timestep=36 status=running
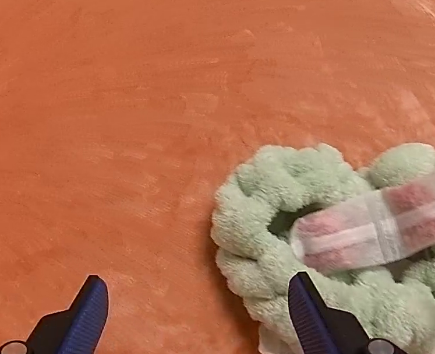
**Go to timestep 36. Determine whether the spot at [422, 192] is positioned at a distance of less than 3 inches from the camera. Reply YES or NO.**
NO

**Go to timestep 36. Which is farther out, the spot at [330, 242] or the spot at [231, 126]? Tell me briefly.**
The spot at [231, 126], by depth.

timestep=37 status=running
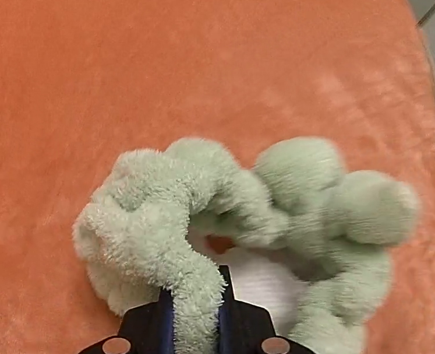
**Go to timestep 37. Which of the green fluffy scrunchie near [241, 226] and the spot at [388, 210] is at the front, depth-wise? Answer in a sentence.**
That would be the spot at [388, 210].

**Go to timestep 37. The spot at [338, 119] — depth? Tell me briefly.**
Estimated at 13.0 inches.

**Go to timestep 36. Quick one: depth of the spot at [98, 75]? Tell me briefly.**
Somewhere near 9.3 inches.

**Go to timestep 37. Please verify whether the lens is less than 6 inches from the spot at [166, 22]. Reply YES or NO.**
NO

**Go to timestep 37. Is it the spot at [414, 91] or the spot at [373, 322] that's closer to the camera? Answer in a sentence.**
That would be the spot at [373, 322].

